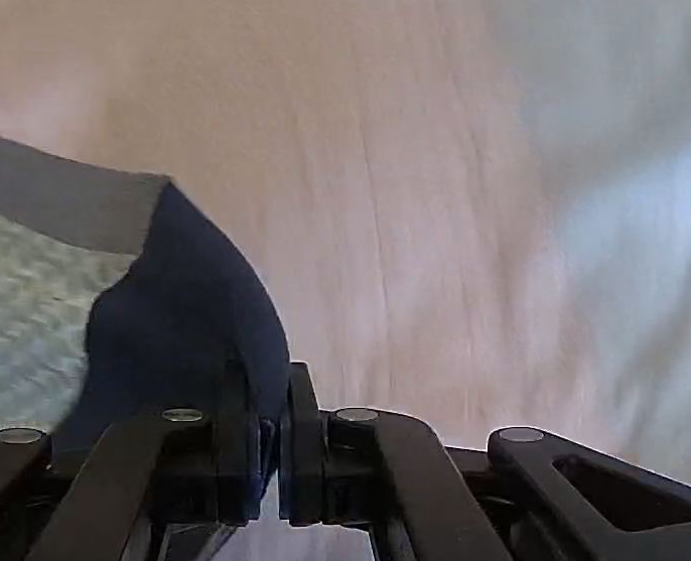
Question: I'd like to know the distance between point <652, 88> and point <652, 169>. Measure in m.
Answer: 0.068 metres.

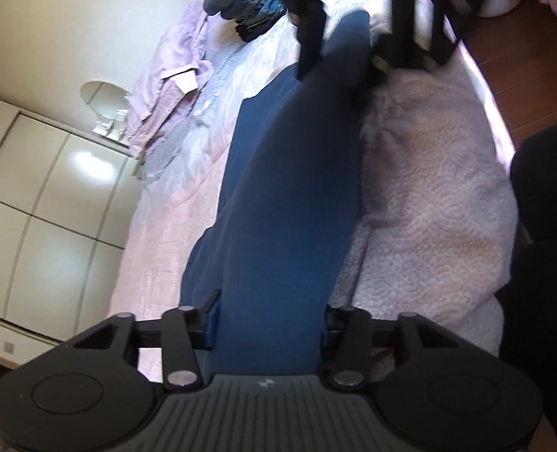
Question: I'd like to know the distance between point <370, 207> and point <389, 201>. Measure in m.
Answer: 0.011 metres.

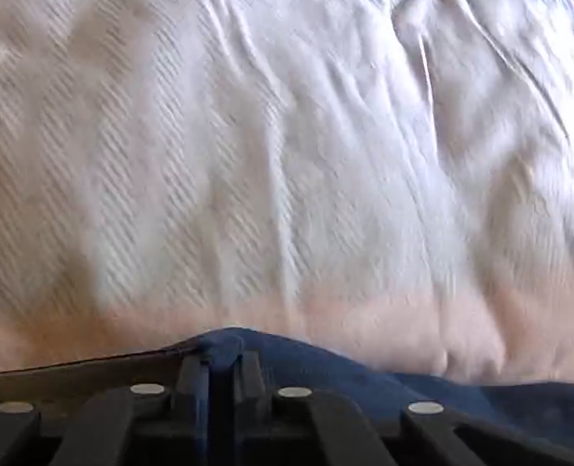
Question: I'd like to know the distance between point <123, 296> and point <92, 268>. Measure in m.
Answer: 0.013 metres.

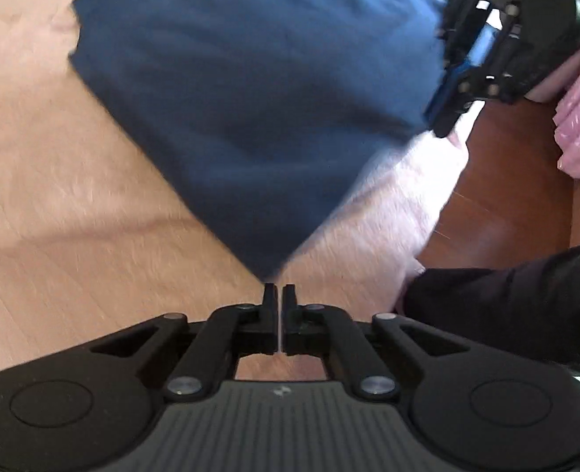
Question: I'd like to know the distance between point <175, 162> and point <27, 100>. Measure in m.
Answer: 0.285 metres.

